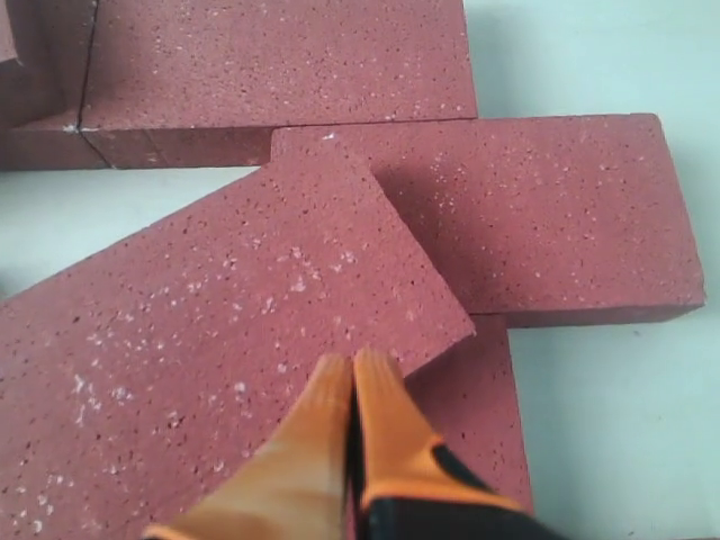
how far away is the point at [116, 416] from the camera in this shot
0.229m
Relative to the camera, is the point at [237, 125] nearer than the point at [279, 345]?
no
What's the z-distance of the point at [291, 414] from the camera?
0.089m
distance camera the point at [397, 318]
0.244m
What's the distance to the point at [320, 306] from the camera position?
0.246m
